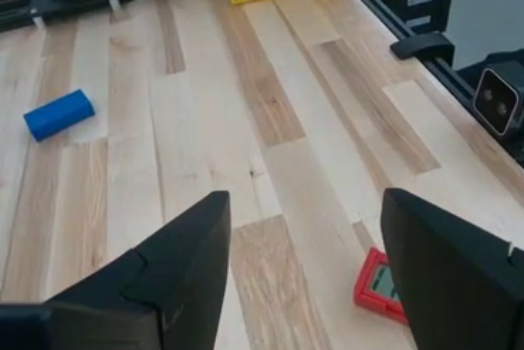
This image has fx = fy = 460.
Q1. Tell the distance of the fingers tips to the blue block.
A1. 41.1cm, roughly.

